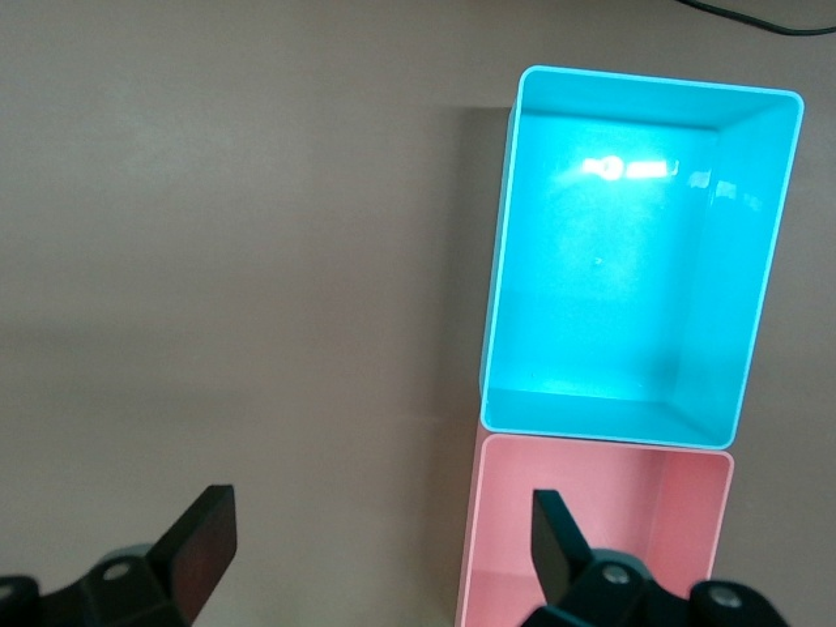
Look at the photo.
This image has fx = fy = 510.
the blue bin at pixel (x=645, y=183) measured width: 0.243 meters
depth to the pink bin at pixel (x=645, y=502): 0.589 meters
